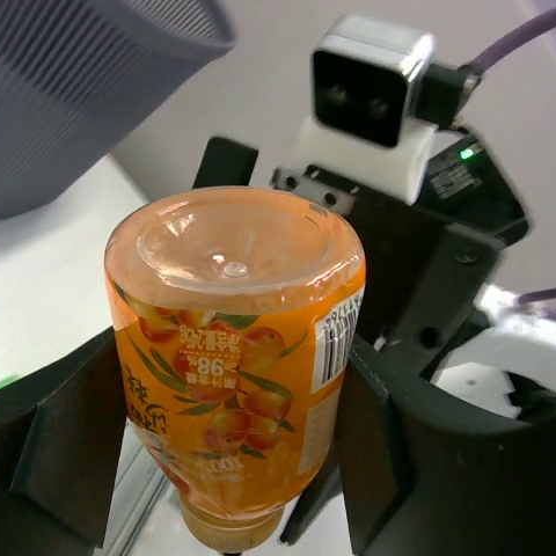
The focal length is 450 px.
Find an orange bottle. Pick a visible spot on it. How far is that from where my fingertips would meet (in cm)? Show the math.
Where the fingertips would meet: at (229, 334), depth ≈ 14.9 cm
Orange bottle: at (235, 283), depth ≈ 9.8 cm
Forward = object depth − fingertip depth = 9.8 − 14.9 = -5.1 cm
Right of the fingertips ≈ 0.3 cm
Down from the fingertips ≈ -1.7 cm
Distance = √(forward² + right² + down²) = √((-5.1)² + 0.3² + (-1.7)²) = 5.4 cm
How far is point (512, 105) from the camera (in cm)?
55.9
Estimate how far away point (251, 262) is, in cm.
10.7
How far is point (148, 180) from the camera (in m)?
0.779
